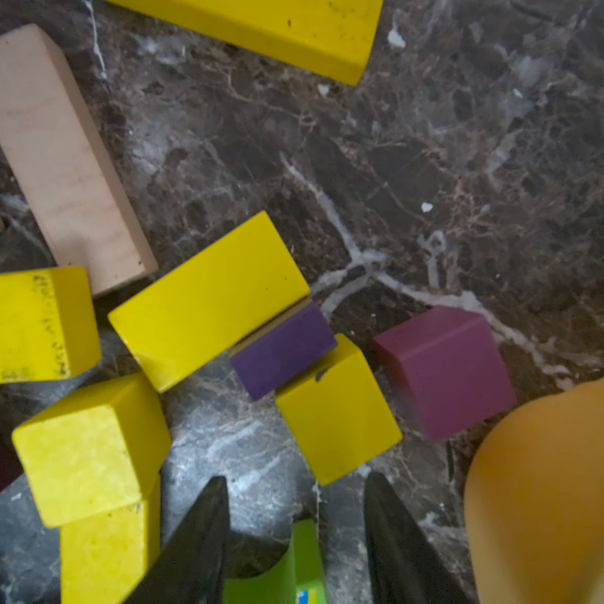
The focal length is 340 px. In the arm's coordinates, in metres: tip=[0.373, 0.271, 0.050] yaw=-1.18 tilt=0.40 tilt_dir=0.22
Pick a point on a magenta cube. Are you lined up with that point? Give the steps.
Magenta cube: at (445, 371)
Where the gripper would land: (290, 431)
Gap right in the picture ≈ 0.046 m
Gap up in the picture ≈ 0.030 m
Picture right, in the arm's axes = (cos(yaw), sin(yaw)) = (cos(-1.18), sin(-1.18)) = (0.381, -0.925)
Picture up, in the arm's axes = (-sin(yaw), cos(yaw)) = (0.925, 0.381)
Move = gap right × picture right + gap up × picture up = 0.046 × (0.381, -0.925) + 0.030 × (0.925, 0.381) = (0.045, -0.031) m
Target = tip + move = (0.373, 0.271) + (0.045, -0.031) = (0.418, 0.240) m
Length of the move = √(0.045² + (-0.031)²) = 0.055 m
Lined up (within 0.02 m)? 0.055 ≥ 0.02, so no
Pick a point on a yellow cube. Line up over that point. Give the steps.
Yellow cube: at (336, 413)
Where the gripper would land: (290, 431)
Gap right in the picture ≈ 0.012 m
Gap up in the picture ≈ 0.018 m
Picture right, in the arm's axes = (cos(yaw), sin(yaw)) = (cos(-1.18), sin(-1.18)) = (0.381, -0.925)
Picture up, in the arm's axes = (-sin(yaw), cos(yaw)) = (0.925, 0.381)
Move = gap right × picture right + gap up × picture up = 0.012 × (0.381, -0.925) + 0.018 × (0.925, 0.381) = (0.021, -0.004) m
Target = tip + move = (0.373, 0.271) + (0.021, -0.004) = (0.394, 0.267) m
Length of the move = √(0.021² + (-0.004)²) = 0.021 m
Already lined up (within 0.02 m)? 0.021 ≥ 0.02, so no
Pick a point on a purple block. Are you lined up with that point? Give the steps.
Purple block: at (282, 350)
Where the gripper would land: (290, 431)
Gap right in the picture ≈ -0.004 m
Gap up in the picture ≈ 0.036 m
Picture right, in the arm's axes = (cos(yaw), sin(yaw)) = (cos(-1.18), sin(-1.18)) = (0.381, -0.925)
Picture up, in the arm's axes = (-sin(yaw), cos(yaw)) = (0.925, 0.381)
Move = gap right × picture right + gap up × picture up = -0.004 × (0.381, -0.925) + 0.036 × (0.925, 0.381) = (0.032, 0.017) m
Target = tip + move = (0.373, 0.271) + (0.032, 0.017) = (0.405, 0.288) m
Length of the move = √(0.032² + 0.017²) = 0.036 m
Lined up (within 0.02 m)? 0.036 ≥ 0.02, so no
